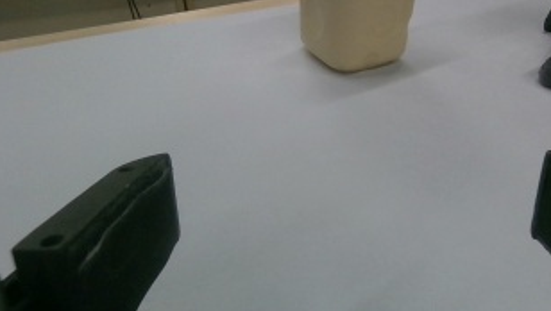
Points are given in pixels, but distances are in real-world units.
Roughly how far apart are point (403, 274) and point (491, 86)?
21.4cm

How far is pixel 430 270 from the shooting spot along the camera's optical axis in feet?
0.587

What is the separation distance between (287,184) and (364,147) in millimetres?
62

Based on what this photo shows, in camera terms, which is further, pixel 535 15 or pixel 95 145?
pixel 535 15

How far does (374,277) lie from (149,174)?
130 mm

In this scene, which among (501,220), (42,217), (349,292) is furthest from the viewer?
(42,217)

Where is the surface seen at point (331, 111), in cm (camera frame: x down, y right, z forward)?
(-3.3, 4.3, 28.9)

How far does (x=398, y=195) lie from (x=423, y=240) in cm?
3.3

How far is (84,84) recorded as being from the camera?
33.4cm

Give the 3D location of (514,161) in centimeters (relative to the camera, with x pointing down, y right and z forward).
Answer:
(0.4, 15.5, 23.6)

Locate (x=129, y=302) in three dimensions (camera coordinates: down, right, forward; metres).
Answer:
(0.027, -0.027, 0.076)

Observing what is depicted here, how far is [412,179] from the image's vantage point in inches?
8.97

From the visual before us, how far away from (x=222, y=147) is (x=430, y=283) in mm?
151

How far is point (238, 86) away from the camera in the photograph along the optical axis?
0.323 metres

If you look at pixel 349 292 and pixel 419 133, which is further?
pixel 419 133

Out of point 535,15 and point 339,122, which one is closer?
point 339,122

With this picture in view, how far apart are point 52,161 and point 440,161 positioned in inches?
9.65

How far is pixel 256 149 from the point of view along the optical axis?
0.843 ft

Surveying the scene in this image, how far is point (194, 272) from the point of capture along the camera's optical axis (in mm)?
187

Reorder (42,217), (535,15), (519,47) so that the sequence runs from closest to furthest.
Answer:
1. (42,217)
2. (519,47)
3. (535,15)

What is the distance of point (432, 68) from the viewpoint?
337mm

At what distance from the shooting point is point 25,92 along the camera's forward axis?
32.8 centimetres

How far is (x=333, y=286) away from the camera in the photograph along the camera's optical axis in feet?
0.577
